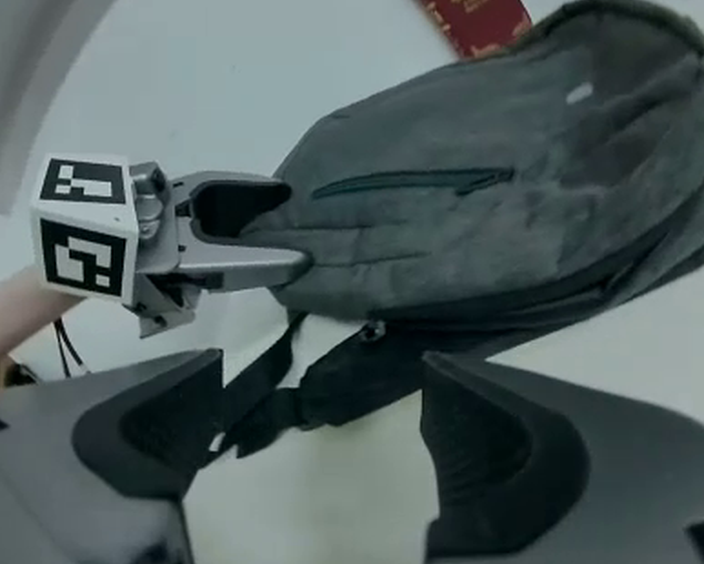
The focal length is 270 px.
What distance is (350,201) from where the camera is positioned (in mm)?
219

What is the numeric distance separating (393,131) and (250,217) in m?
0.163

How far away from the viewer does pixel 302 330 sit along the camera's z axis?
25.5 centimetres

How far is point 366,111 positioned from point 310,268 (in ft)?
0.633

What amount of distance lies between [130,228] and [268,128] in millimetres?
428

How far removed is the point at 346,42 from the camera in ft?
1.233

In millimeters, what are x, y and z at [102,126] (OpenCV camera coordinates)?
(-523, -300, 373)

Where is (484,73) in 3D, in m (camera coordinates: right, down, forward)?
(0.147, -0.206, 0.222)

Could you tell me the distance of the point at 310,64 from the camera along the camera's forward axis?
39.0 centimetres

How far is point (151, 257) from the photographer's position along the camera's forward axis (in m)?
0.147

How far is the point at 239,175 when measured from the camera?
0.231 meters

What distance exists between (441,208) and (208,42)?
1.674 ft

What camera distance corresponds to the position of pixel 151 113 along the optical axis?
1.265ft

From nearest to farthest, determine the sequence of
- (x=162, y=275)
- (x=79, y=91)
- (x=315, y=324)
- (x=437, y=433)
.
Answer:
(x=437, y=433) < (x=162, y=275) < (x=315, y=324) < (x=79, y=91)

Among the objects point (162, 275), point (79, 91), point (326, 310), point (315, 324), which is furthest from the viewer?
point (79, 91)

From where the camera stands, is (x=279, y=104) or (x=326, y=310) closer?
(x=326, y=310)

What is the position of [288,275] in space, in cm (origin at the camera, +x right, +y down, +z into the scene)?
(-4.6, -0.4, 19.7)

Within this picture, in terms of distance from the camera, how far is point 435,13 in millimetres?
338

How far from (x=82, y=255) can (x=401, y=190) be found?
219 millimetres

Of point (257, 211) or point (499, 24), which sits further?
point (499, 24)

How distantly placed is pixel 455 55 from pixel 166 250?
0.589 m

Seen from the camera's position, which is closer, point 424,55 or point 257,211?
point 257,211

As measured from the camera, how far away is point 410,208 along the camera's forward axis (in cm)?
19.3
